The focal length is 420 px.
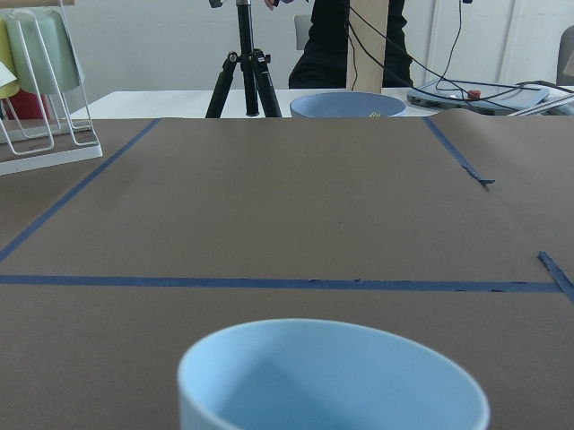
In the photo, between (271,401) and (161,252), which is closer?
(271,401)

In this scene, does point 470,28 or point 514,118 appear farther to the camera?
point 470,28

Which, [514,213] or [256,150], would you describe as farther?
[256,150]

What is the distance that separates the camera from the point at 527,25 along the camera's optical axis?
222.2 cm

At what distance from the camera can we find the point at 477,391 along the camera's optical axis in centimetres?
16.1

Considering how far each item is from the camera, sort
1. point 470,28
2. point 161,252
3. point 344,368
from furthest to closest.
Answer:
1. point 470,28
2. point 161,252
3. point 344,368

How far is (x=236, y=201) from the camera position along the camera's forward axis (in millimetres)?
392

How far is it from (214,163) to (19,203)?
197mm

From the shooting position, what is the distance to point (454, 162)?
0.463 m

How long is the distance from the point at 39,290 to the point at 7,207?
15.6 cm

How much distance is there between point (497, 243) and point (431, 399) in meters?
0.203

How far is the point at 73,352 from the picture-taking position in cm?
23.5

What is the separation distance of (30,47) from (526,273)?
20.60 inches

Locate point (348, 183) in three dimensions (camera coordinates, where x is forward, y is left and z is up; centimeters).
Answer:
(42.2, -6.2, 3.5)

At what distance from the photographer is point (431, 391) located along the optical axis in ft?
0.511

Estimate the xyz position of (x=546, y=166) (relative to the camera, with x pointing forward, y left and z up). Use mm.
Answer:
(450, -280, 56)

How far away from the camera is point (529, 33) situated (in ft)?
7.341

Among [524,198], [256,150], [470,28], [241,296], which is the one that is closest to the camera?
[241,296]

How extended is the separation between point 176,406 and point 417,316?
0.478 feet

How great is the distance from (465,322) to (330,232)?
0.127 meters

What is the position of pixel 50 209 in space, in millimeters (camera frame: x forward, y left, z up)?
(386, 220, 8)

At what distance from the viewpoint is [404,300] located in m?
0.266

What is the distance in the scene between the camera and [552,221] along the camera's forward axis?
13.64 inches
